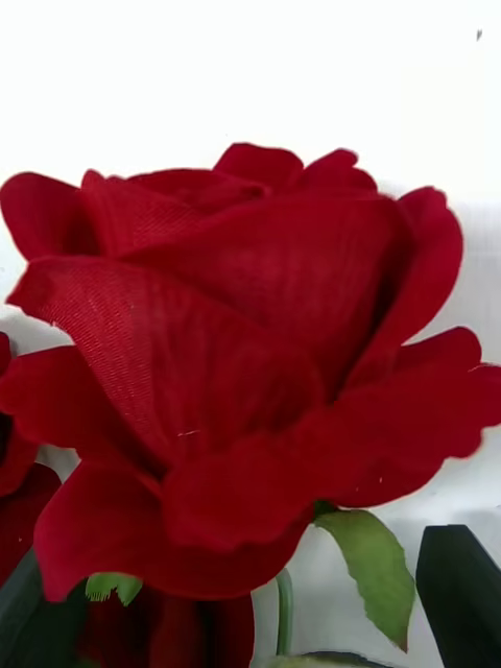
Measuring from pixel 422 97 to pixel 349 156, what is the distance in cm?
2.0

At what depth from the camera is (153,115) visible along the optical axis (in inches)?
4.64

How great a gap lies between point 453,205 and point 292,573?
118 mm

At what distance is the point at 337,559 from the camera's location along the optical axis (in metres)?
0.124

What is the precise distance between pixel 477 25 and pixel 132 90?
89 mm

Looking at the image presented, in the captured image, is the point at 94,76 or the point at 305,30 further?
the point at 94,76

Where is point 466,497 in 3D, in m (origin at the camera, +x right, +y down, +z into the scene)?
(0.058, 0.042, 0.106)

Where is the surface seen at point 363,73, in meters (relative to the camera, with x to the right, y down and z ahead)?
(0.028, -0.062, 0.097)

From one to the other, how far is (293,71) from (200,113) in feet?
0.089

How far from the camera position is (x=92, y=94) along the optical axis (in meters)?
0.124

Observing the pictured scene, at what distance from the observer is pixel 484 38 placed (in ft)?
0.285

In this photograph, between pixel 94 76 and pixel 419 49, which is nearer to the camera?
pixel 419 49

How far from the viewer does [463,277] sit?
9.7cm

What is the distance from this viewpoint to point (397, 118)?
96mm

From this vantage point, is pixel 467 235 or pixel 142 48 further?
pixel 142 48

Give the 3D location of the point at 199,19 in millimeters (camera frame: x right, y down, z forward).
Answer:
(-12, -84, 108)

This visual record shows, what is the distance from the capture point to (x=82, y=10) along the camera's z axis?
0.394 feet

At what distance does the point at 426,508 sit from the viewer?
0.364ft

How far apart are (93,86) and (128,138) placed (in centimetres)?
2.0

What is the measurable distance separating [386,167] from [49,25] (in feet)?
0.369

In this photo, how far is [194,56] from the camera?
4.35 inches
